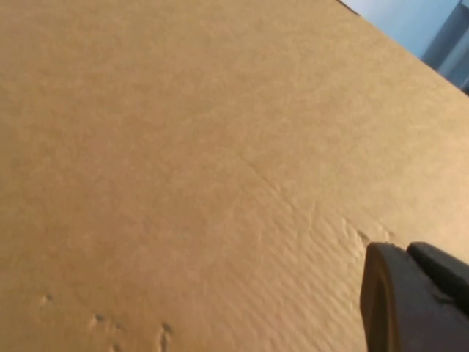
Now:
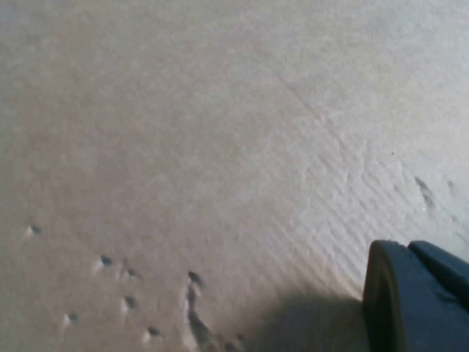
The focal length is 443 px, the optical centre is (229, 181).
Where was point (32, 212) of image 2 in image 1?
[46, 284]
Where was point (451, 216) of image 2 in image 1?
hidden
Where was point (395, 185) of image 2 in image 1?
[339, 238]
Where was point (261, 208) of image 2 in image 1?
[223, 268]
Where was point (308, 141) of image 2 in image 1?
[264, 208]
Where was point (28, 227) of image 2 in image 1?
[43, 296]
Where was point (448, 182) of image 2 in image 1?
[389, 232]
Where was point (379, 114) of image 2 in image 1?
[327, 179]
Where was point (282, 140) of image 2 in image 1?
[242, 210]
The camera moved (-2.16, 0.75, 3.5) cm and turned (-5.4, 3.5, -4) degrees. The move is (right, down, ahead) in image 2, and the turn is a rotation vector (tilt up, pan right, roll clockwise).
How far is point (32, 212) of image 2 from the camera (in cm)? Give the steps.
Match in image 1: (46, 284)
Lens distortion: small
Corrected for the turn = (46, 284) rotated by (5.4, -3.5, 4) degrees = (11, 229)
Disparity in x = 11 - 32 = -21 px
Pixels from centre = 11 - 229 = -218 px
Depth = (focal length * move right - pixels from centre * move ahead) / disparity = (443 * (-2.16) - (-218) * 3.5) / (-21) = (-956.88 - (-763)) / (-21) = -193.88 / (-21) = 9.2 cm
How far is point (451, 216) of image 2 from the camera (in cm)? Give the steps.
Match in image 1: hidden, so can't triangulate
Depth by eye: about 14.3 cm
